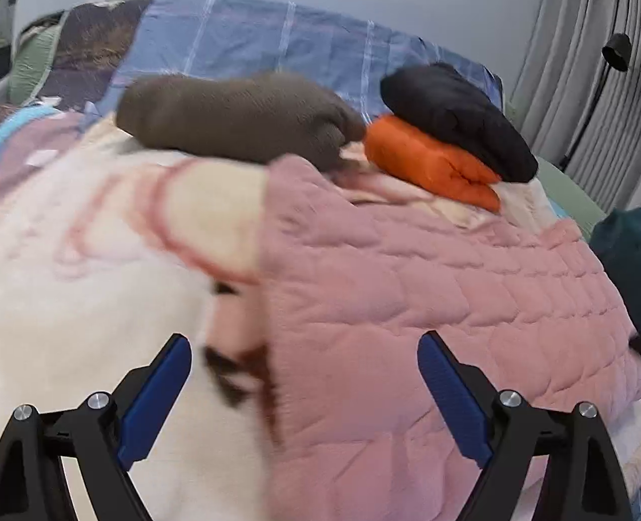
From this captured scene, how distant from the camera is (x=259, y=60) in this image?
2.852ft

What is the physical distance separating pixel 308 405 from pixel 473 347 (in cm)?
9.9

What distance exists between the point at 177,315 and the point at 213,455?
0.097 m

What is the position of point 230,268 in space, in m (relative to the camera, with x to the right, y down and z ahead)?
(-0.071, 0.007, 0.236)

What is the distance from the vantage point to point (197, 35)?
2.604 feet

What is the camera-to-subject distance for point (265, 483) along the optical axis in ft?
0.414

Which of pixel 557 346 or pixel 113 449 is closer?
pixel 113 449

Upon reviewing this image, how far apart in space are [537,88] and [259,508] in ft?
6.070

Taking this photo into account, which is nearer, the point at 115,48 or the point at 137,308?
the point at 137,308

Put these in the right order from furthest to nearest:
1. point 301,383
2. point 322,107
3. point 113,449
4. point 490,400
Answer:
point 322,107
point 301,383
point 490,400
point 113,449

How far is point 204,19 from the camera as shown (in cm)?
79.0

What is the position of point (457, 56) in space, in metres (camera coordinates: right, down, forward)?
(0.607, -0.871, 1.023)

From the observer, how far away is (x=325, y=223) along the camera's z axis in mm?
186

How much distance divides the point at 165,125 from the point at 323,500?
504 mm

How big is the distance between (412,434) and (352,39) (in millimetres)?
1206

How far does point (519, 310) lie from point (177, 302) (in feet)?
0.807

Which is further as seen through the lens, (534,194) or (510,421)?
(534,194)

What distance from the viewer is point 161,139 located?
1.389 ft

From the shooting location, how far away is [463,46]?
1106 millimetres

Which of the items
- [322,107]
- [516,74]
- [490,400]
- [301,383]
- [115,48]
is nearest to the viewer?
[490,400]

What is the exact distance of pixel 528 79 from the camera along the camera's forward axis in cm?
116.4

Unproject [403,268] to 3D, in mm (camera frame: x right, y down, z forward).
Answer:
(50, 5, 183)

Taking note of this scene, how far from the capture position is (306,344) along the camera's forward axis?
136 mm
